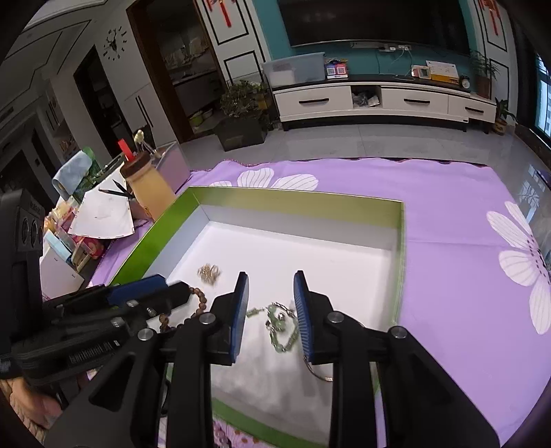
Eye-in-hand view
Prompt: how far away is pixel x=135, y=177 from the camera in this shot
A: 49.9 centimeters
B: 29.6 centimeters
Response: B

Prompt: Depth check: is pixel x=309, y=168 in front of pixel x=308, y=137 from the camera's point of view?
A: No
B: Yes
Response: B

Prompt: Pick the nearer of pixel x=424, y=135 and pixel x=411, y=222.
A: pixel x=411, y=222
B: pixel x=424, y=135
Response: A

Prompt: Say the depth of pixel x=242, y=254.
A: 26.9 centimeters
B: 12.9 centimeters
C: 56.1 centimeters
Response: A

Prompt: What's the distance from my viewpoint to pixel x=192, y=113?
A: 1224.2 centimeters
B: 574.1 centimeters
C: 269.2 centimeters
D: 126.2 centimeters
Response: C

Prompt: Find the real distance, not the image one, between pixel x=424, y=135 and pixel x=192, y=113.
A: 987.0 centimeters
B: 294.4 centimeters
C: 440.6 centimeters
D: 659.5 centimeters
Response: B

